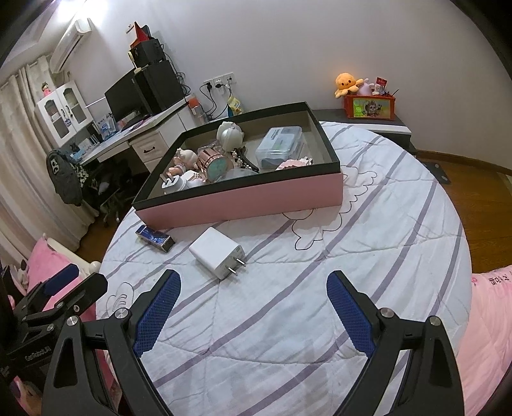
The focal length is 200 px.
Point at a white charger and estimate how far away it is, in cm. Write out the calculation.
Pixel: (216, 250)
Edges: (206, 267), (231, 239)
Span in pixels = √((231 - 206)² + (267 - 239)²) = 38 px
Real span ≈ 3.9 cm
Distance from the camera = focal length · real span / span in pixels = 200 · 3.9 / 38 = 20.5 cm
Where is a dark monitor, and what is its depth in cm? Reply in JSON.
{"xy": [123, 99], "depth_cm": 120.4}
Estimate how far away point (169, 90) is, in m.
1.103
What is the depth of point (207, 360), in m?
0.140
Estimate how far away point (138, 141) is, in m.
1.092
